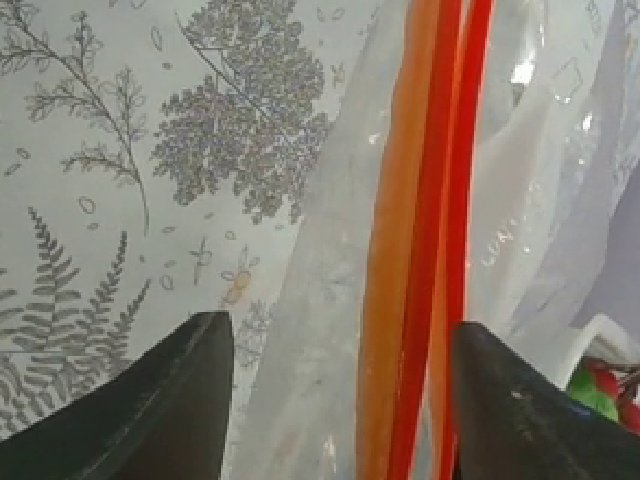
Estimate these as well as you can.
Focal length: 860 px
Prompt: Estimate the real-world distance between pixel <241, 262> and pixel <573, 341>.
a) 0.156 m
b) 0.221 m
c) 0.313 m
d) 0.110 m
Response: b

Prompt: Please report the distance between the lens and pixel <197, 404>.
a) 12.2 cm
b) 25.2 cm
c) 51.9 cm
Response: a

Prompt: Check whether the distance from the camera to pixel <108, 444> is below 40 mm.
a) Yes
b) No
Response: b

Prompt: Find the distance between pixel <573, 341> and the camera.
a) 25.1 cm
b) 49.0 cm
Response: b

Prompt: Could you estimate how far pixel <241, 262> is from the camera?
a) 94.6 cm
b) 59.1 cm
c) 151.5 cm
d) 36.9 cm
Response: d

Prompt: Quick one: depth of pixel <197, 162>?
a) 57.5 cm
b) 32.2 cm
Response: b

